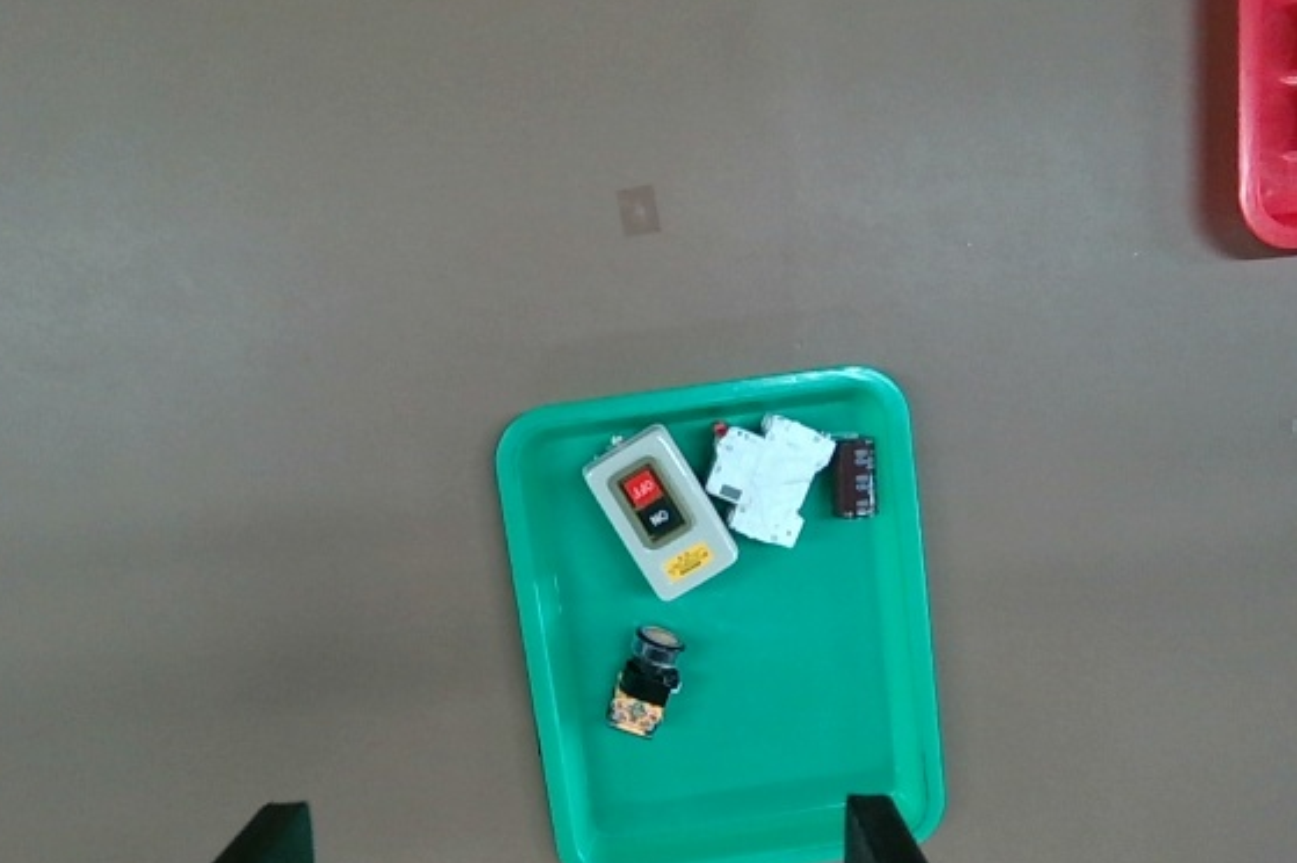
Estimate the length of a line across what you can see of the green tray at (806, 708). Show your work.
Real span ~ 26.3 cm
Edges: (526, 655), (927, 601)
Span in the image = sqrt((927 - 526)**2 + (655 - 601)**2) = 405 px
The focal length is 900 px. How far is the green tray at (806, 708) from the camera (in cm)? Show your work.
Depth = focal length * real span / span in the image = 900 * 26.3 / 405 = 58.4 cm
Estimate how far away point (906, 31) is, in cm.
55.8
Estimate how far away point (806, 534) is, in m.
0.60
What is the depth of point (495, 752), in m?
0.61
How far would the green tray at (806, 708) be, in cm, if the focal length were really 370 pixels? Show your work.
Depth = focal length * real span / span in the image = 370 * 26.3 / 405 = 24.0 cm
